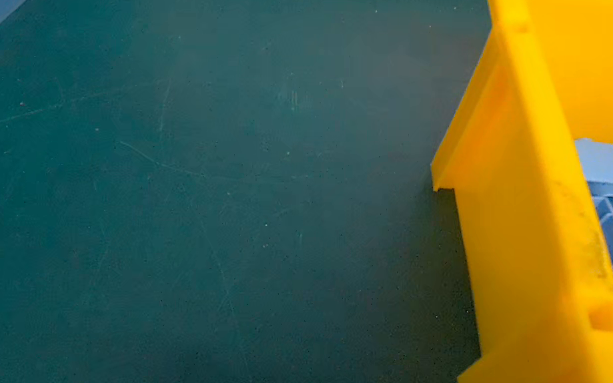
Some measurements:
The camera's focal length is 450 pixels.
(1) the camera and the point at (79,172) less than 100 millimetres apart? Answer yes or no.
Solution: no
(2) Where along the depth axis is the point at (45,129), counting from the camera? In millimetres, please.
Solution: 204
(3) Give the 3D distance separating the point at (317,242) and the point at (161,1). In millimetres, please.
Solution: 171
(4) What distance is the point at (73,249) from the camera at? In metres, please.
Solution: 0.175
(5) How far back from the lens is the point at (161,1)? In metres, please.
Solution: 0.259
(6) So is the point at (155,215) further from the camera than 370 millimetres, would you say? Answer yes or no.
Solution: no
